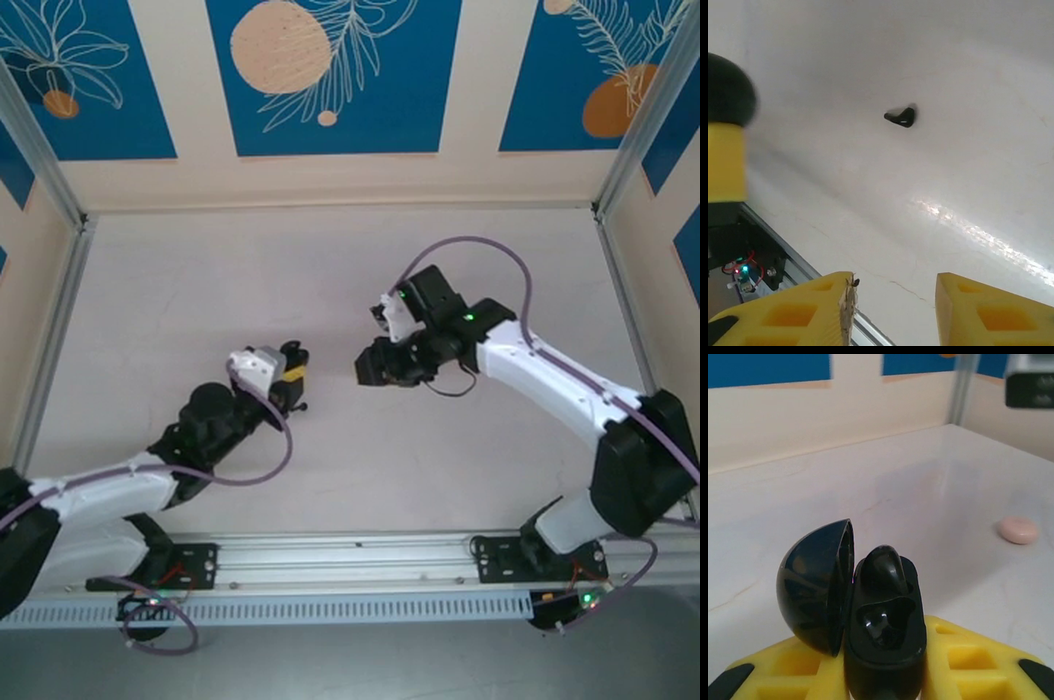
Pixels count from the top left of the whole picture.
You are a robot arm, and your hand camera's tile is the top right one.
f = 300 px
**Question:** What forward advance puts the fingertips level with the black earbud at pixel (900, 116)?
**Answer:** Approx. 173 mm.

